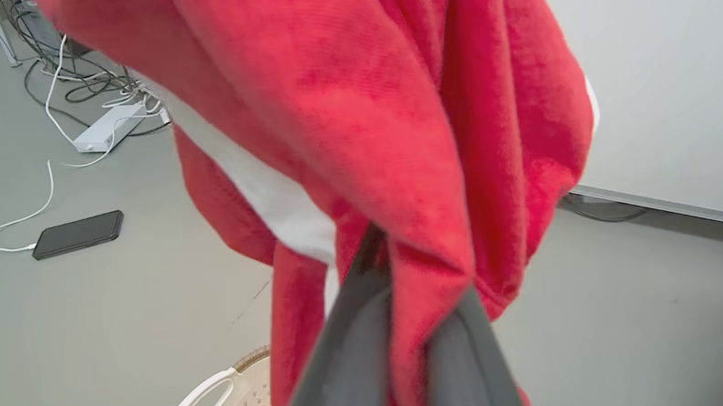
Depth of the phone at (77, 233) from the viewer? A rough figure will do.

94 centimetres

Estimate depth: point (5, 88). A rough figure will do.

160 centimetres

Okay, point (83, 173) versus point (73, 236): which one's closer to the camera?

point (73, 236)

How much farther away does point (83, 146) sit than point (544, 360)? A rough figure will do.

59 centimetres

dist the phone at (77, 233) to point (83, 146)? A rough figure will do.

34 centimetres

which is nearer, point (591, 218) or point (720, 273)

point (720, 273)

